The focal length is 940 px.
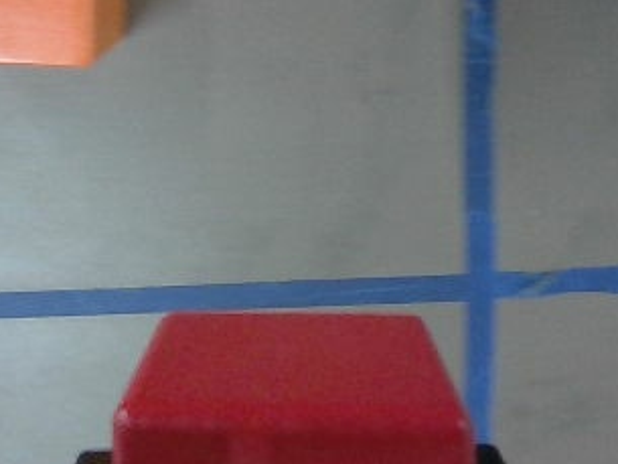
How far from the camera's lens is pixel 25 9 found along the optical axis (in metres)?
0.244

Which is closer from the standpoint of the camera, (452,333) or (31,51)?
(31,51)

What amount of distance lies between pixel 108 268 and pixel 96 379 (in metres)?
0.043

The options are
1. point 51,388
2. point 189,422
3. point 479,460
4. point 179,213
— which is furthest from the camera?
point 51,388

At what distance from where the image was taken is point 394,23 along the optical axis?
29.6 centimetres

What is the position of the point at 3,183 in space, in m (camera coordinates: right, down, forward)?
(-0.104, -0.016, 0.312)

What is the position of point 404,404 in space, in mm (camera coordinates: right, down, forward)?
(13, 23, 132)

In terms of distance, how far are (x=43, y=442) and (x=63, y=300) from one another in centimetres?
5.8

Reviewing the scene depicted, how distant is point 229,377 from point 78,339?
206 mm

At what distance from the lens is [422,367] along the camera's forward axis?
147 mm

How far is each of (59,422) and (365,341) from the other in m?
0.218

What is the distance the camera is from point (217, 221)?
31.8 centimetres

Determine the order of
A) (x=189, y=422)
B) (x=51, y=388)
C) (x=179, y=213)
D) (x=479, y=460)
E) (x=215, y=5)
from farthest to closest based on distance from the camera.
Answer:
1. (x=51, y=388)
2. (x=179, y=213)
3. (x=215, y=5)
4. (x=479, y=460)
5. (x=189, y=422)

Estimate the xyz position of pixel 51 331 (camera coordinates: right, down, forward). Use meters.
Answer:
(-0.091, 0.035, 0.332)

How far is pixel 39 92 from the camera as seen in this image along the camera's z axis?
0.302 m

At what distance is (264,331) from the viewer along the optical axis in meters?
0.160

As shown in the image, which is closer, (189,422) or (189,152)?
(189,422)

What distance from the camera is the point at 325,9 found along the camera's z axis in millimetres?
294

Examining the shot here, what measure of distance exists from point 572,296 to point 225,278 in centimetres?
11.6

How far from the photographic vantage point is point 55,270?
12.74 inches

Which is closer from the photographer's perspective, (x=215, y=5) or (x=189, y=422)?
(x=189, y=422)

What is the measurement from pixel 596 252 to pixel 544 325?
0.100ft

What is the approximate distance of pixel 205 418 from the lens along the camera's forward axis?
128mm
